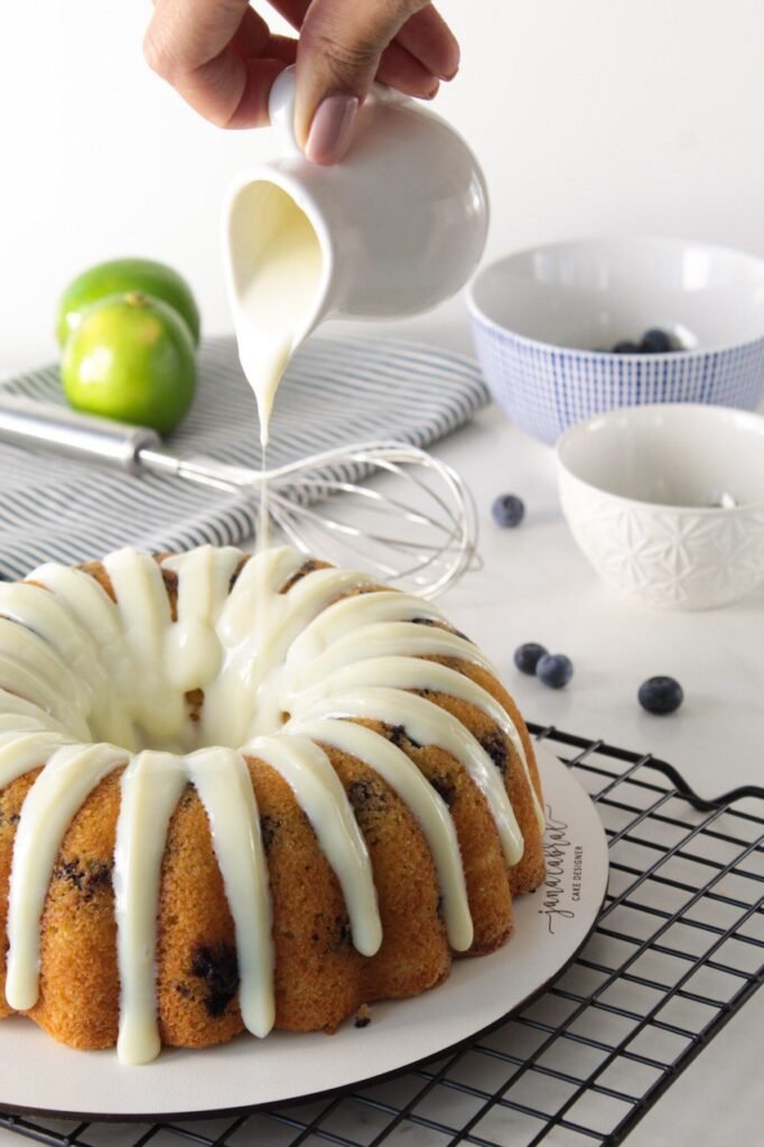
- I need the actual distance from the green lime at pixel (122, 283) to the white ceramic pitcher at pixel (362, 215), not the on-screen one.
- 0.417 meters
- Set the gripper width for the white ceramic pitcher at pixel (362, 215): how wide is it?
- 0.076 meters
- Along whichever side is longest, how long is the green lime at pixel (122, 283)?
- 0.056 meters
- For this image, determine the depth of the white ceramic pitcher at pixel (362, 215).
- 0.700 meters
